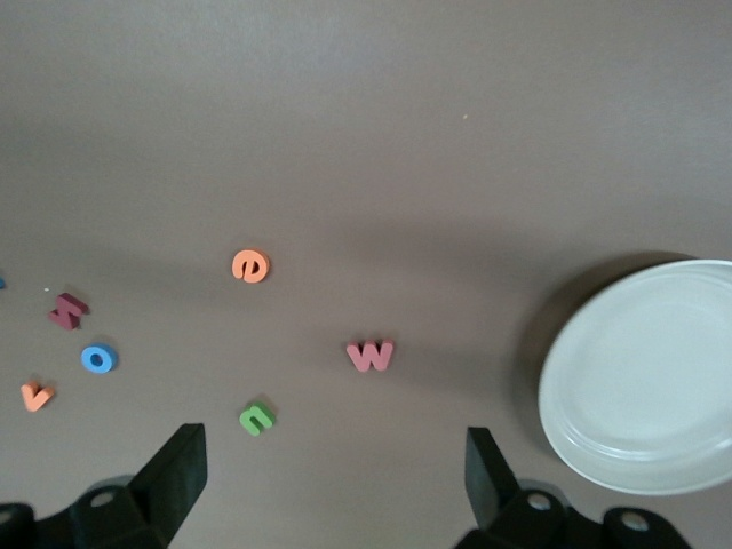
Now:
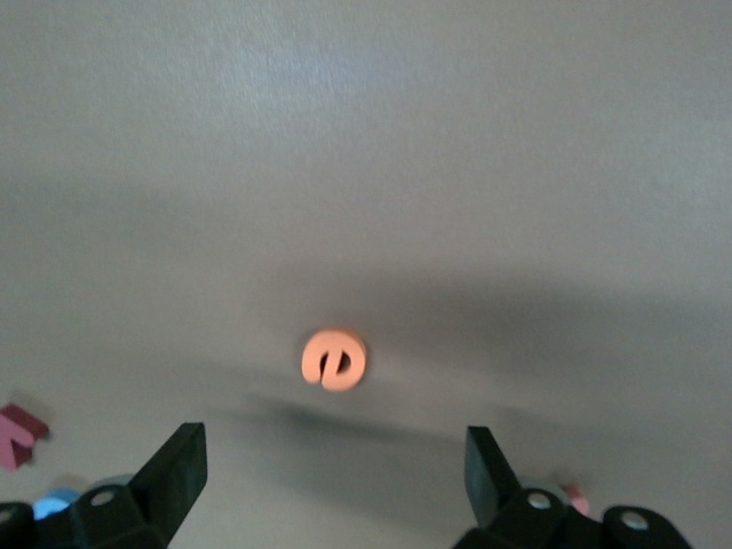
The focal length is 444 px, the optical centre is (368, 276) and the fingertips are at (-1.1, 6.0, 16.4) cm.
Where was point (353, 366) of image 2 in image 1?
[260, 270]
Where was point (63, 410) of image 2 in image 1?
[96, 296]
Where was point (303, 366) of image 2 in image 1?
[233, 268]
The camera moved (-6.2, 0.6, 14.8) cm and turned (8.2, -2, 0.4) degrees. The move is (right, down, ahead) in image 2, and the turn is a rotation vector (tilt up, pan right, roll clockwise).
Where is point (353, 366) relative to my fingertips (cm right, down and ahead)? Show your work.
Same point in image 1: (260, 270)
Lens distortion: small
Corrected for the turn = (260, 270) rotated by (-8.2, 2, -0.4) degrees = (276, 334)
Shift in x = 276 − 353 = -77 px
Pixels from centre = 276 − 368 = -92 px
Depth = (focal length × move right − pixels from centre × move ahead) ÷ shift = (444 × (-6.2) − (-92) × 14.8) ÷ (-77) = (-2752.8 − (-1361.6)) ÷ (-77) = -1391.2 ÷ (-77) = 18.1 cm
Right of the camera = (x − centre x) × depth ÷ focal length = (353 − 368) × 18.1 ÷ 444 = -0.6 cm
Down from the camera = (y − centre y) × depth ÷ focal length = (366 − 276) × 18.1 ÷ 444 = 3.7 cm
From the fingertips = (right, down, depth) − fingertips = (-0.6, 3.7, 18.1) − (-1.1, 6.0, 16.4) = (0.5, -2.3, 1.7) cm
Would the fingertips close on that exact spot? no
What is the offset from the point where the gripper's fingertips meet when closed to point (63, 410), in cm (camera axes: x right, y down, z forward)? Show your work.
Same point in image 1: (96, 296)
Lens distortion: small
Corrected for the turn = (96, 296) rotated by (-8.2, 2, -0.4) degrees = (113, 361)
Shift in x = 113 − 63 = 50 px
Pixels from centre = 113 − 368 = -255 px
Depth = (focal length × move right − pixels from centre × move ahead) ÷ shift = (444 × (-6.2) − (-255) × 14.8) ÷ 50 = (-2752.8 − (-3774)) ÷ 50 = 1021.2 ÷ 50 = 20.4 cm
Right of the camera ≈ -14.2 cm
Down from the camera ≈ 6.2 cm
From the fingertips = (right, down, depth) − fingertips = (-14.2, 6.2, 20.4) − (-1.1, 6.0, 16.4) = (-13.1, 0.2, 4.0) cm
Would the fingertips close on that exact spot? no
